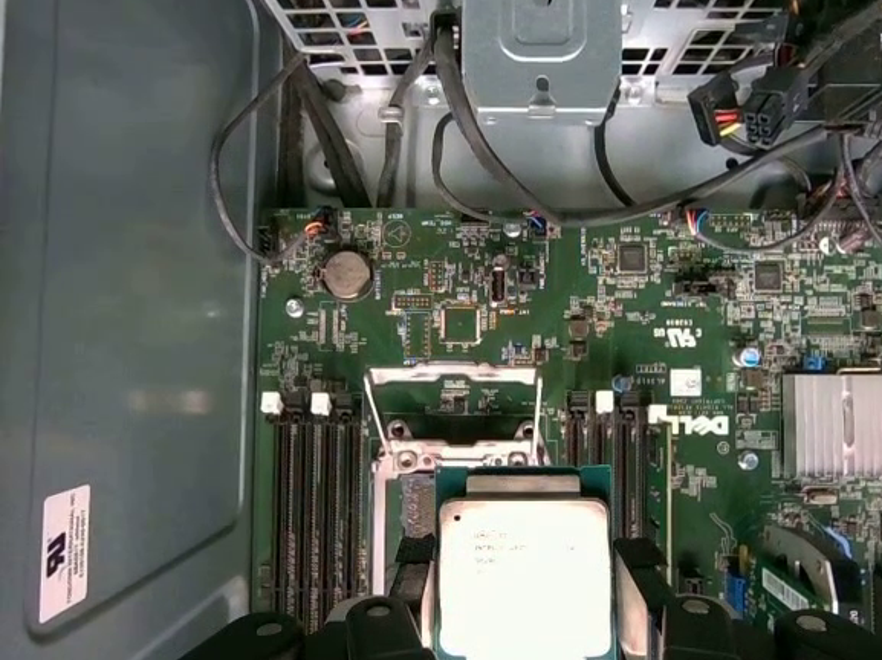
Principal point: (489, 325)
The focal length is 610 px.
Report x, y, z in centimetres for the white sticker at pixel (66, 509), relative to the camera, with axes x right, y down, z forward.
Answer: (-10.7, 4.7, 15.1)
